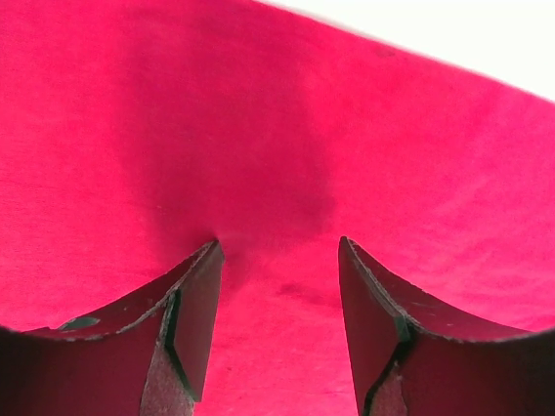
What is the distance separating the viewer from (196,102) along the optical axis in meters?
0.13

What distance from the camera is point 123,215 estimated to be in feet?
0.45

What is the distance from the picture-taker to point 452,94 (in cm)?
14.6

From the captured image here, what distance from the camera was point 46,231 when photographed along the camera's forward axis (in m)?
0.13

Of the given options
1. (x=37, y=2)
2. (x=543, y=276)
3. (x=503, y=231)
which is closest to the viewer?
(x=37, y=2)

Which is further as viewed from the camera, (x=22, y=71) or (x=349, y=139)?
(x=349, y=139)

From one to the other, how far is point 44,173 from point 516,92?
0.592 feet

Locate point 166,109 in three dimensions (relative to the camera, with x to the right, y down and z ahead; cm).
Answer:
(-3.7, -3.2, 12.6)

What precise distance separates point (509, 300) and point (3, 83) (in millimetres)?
246

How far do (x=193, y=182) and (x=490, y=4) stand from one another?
12.5cm

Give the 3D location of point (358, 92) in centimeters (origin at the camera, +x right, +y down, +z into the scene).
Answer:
(2.9, -4.1, 13.6)

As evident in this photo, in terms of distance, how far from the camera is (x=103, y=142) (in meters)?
0.13

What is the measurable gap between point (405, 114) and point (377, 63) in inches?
0.90

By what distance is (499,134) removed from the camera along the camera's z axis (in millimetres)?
160

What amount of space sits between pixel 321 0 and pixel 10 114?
10.4cm

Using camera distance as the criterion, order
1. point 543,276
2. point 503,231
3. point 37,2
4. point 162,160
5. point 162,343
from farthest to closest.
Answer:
1. point 543,276
2. point 503,231
3. point 162,160
4. point 37,2
5. point 162,343

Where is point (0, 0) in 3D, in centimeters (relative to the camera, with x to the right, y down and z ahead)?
(-7.6, -5.7, 10.4)

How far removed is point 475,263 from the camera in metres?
0.19

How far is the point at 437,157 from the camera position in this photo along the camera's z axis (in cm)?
15.6

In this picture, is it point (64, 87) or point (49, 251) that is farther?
point (49, 251)

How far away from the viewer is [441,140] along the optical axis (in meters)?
0.15

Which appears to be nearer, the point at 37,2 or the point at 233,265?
the point at 37,2

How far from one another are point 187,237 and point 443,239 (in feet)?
0.38
